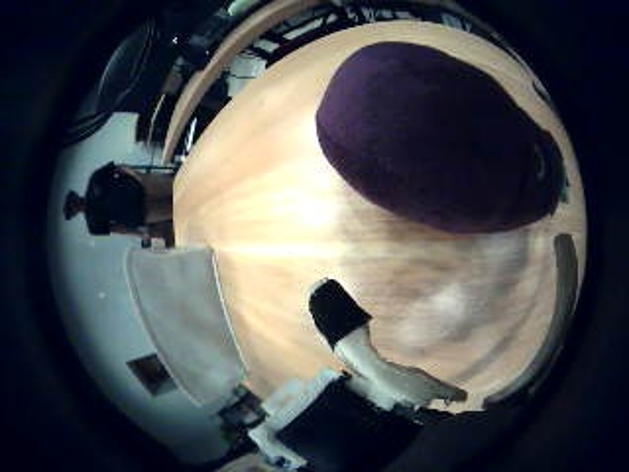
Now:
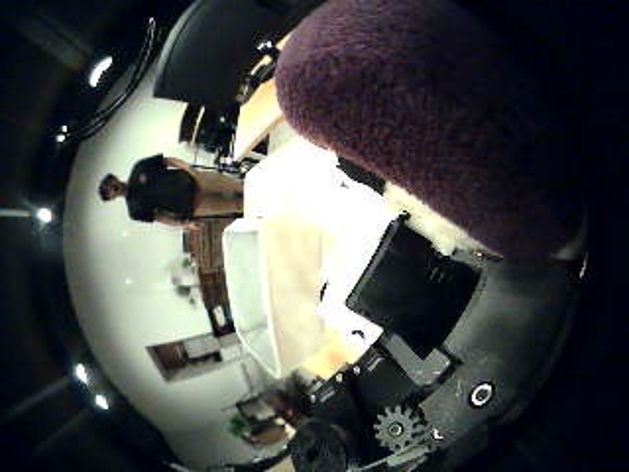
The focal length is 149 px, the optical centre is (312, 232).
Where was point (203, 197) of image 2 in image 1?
[151, 204]
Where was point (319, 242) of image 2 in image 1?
[209, 272]
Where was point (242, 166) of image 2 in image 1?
hidden
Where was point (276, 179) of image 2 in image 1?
[187, 188]
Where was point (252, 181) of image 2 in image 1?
[177, 189]
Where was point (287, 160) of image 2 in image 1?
[194, 164]
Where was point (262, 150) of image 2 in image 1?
hidden
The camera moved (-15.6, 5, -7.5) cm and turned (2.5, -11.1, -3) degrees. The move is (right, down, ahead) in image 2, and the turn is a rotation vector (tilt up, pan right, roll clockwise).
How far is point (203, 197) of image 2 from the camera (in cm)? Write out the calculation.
Match in image 1: (151, 204)
Lens distortion: too large to triangulate
Estimated depth ≈ 108.0 cm
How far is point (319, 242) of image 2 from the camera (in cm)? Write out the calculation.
Match in image 1: (209, 272)
Lens distortion: too large to triangulate
Estimated depth ≈ 33.0 cm
